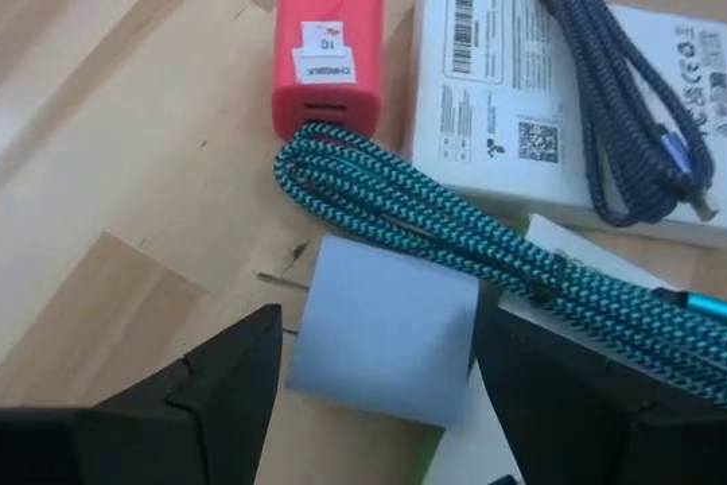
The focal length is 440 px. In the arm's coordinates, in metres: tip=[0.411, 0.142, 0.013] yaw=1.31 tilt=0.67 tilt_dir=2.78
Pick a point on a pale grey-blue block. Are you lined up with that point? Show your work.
Pale grey-blue block: at (385, 330)
Where the gripper would land if it went straight down: (377, 321)
Offset right in the image: about 0.003 m
Offset up in the image: about -0.002 m
Image right, in the arm's axes = (cos(yaw), sin(yaw)) = (cos(1.31), sin(1.31)) = (0.258, 0.966)
Image up, in the arm's axes = (-sin(yaw), cos(yaw)) = (-0.966, 0.258)
Move = offset right * image right + offset up * image up = 0.003 * (0.258, 0.966) + (-0.002) * (-0.966, 0.258) = (0.003, 0.002) m
Goal = tip + move = (0.411, 0.142) + (0.003, 0.002) = (0.414, 0.144) m
Distance to move = sqrt(0.003^2 + 0.002^2) = 0.004 m
Lined up (within 0.02 m)? 0.004 < 0.02, so yes
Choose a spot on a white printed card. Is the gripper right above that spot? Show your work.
White printed card: at (513, 93)
Where the gripper would land if it went straight down: (377, 321)
Offset right in the image: about 0.043 m
Offset up in the image: about 0.071 m
Image right, in the arm's axes = (cos(yaw), sin(yaw)) = (cos(1.31), sin(1.31)) = (0.258, 0.966)
Image up, in the arm's axes = (-sin(yaw), cos(yaw)) = (-0.966, 0.258)
Move = offset right * image right + offset up * image up = 0.043 * (0.258, 0.966) + 0.071 * (-0.966, 0.258) = (-0.057, 0.060) m
Goal = tip + move = (0.411, 0.142) + (-0.057, 0.060) = (0.354, 0.202) m
Distance to move = sqrt((-0.057)^2 + 0.060^2) = 0.083 m
Lined up (within 0.02 m)? 0.083 >= 0.02, so no
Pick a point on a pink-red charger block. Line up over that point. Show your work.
Pink-red charger block: at (326, 68)
Where the gripper would land if it went straight down: (377, 321)
Offset right in the image: about -0.014 m
Offset up in the image: about 0.069 m
Image right, in the arm's axes = (cos(yaw), sin(yaw)) = (cos(1.31), sin(1.31)) = (0.258, 0.966)
Image up, in the arm's axes = (-sin(yaw), cos(yaw)) = (-0.966, 0.258)
Move = offset right * image right + offset up * image up = -0.014 * (0.258, 0.966) + 0.069 * (-0.966, 0.258) = (-0.070, 0.004) m
Goal = tip + move = (0.411, 0.142) + (-0.070, 0.004) = (0.341, 0.146) m
Distance to move = sqrt((-0.070)^2 + 0.004^2) = 0.070 m
Lined up before moving (within 0.02 m)? 0.070 >= 0.02, so no
